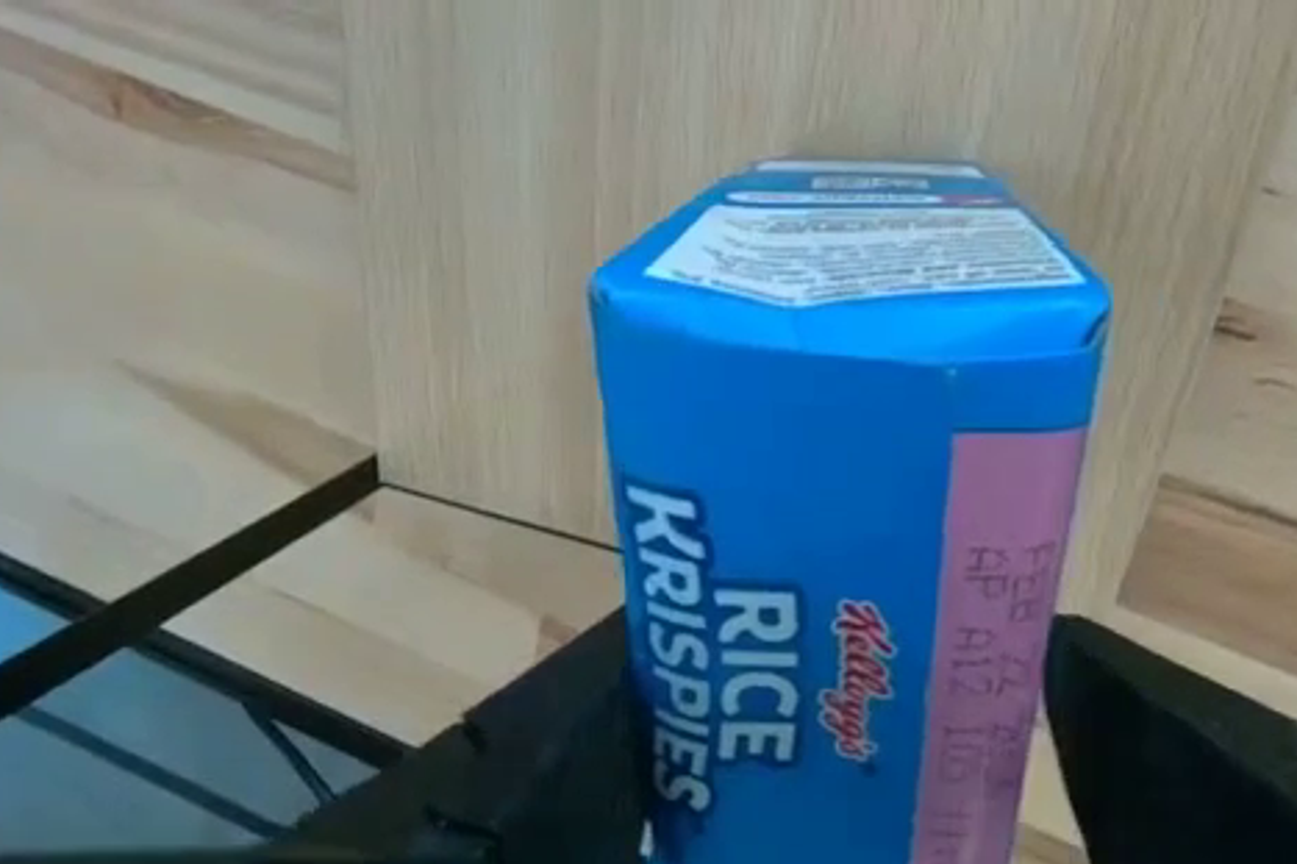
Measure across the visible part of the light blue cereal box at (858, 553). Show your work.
True size: about 3.9 cm
Edge pixels: (620, 546), (1061, 560)
Size in the image = sqrt((1061 - 620)^2 + (560 - 546)^2) = 441 px
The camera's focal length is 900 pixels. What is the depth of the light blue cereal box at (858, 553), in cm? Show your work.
Depth = focal length * true size / size in the image = 900 * 3.9 / 441 = 8.0 cm
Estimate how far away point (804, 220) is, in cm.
10.6
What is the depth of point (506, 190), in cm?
20.8
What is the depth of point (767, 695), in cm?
8.6
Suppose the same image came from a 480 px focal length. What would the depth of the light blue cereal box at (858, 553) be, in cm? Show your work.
Depth = focal length * true size / size in the image = 480 * 3.9 / 441 = 4.2 cm
